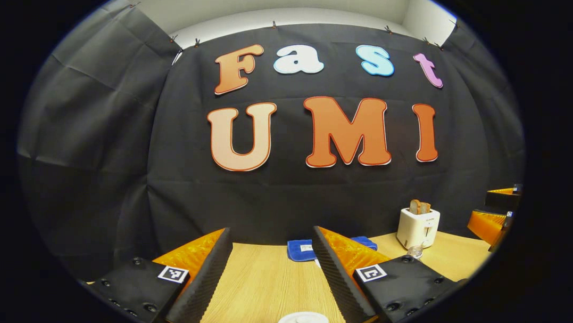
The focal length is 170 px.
| greater camera distance (the spot at 350,275, the spot at 308,137) | the spot at 308,137 |
| the spot at 338,106 camera depth | 24.2 inches |
| the spot at 189,205 camera range | 25.0 inches |
